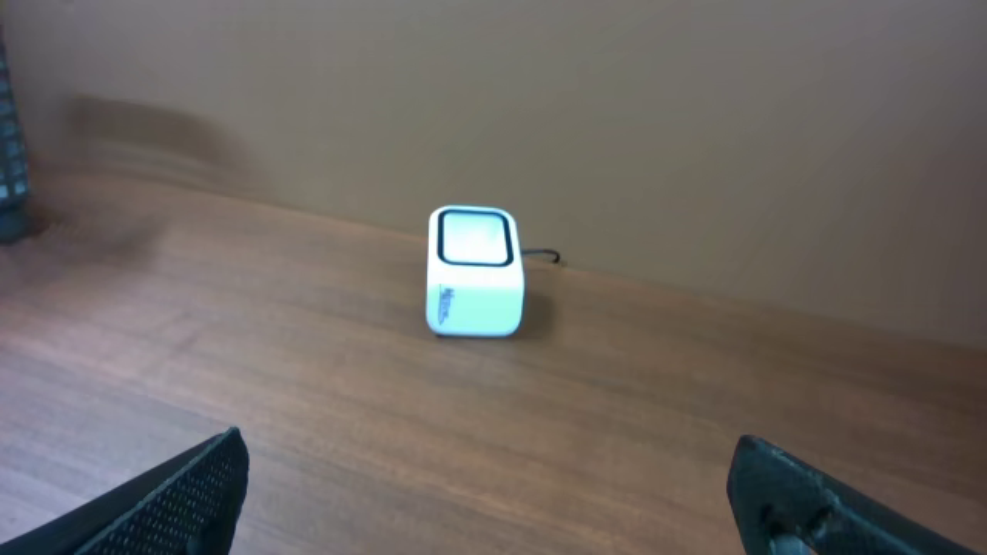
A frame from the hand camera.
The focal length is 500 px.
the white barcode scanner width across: 8.8cm.
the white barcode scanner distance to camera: 45.3cm.
